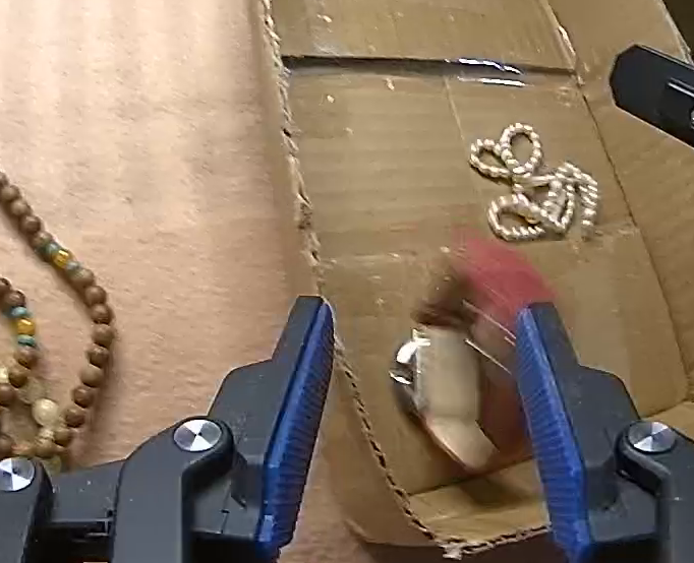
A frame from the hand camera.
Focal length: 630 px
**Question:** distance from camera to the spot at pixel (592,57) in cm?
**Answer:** 27.0 cm

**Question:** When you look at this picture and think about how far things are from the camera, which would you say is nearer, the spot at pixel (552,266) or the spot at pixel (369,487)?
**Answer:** the spot at pixel (369,487)

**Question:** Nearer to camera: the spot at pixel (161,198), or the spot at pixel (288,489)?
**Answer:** the spot at pixel (288,489)

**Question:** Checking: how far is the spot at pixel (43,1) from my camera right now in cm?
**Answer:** 20.8 cm

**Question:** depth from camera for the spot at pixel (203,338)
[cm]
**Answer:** 19.0 cm

